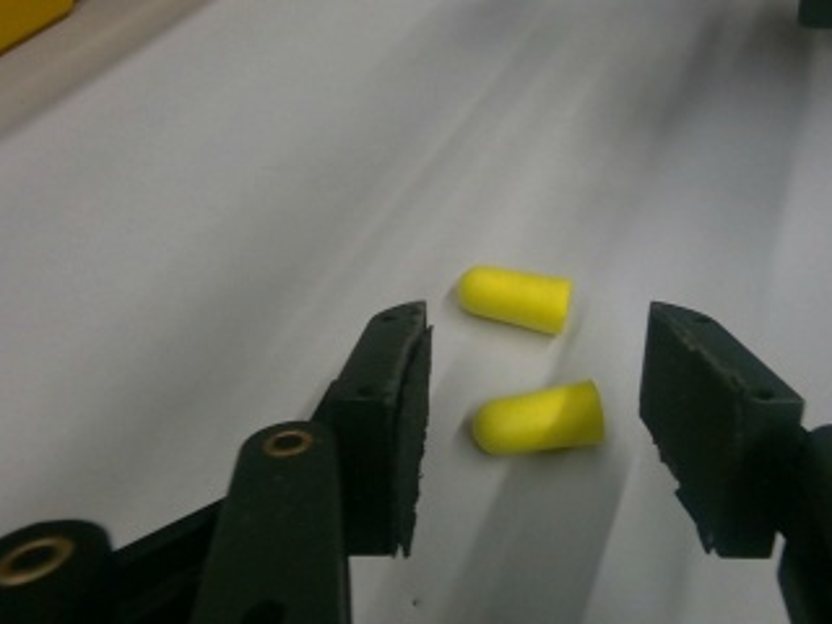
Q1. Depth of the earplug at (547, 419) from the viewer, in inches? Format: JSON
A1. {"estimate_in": 4}

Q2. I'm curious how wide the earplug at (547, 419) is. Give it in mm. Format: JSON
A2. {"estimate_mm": 11}

